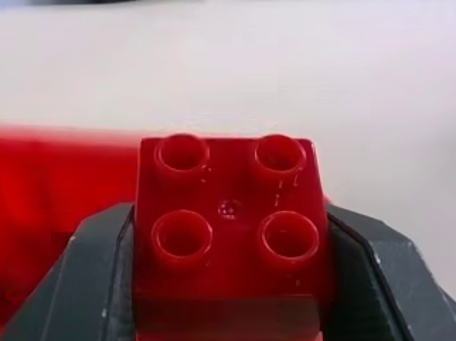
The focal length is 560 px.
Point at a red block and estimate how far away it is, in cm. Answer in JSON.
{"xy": [232, 261], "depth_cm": 8.8}
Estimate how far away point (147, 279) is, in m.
0.088
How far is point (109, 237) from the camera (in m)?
0.083
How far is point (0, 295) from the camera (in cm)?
26.3
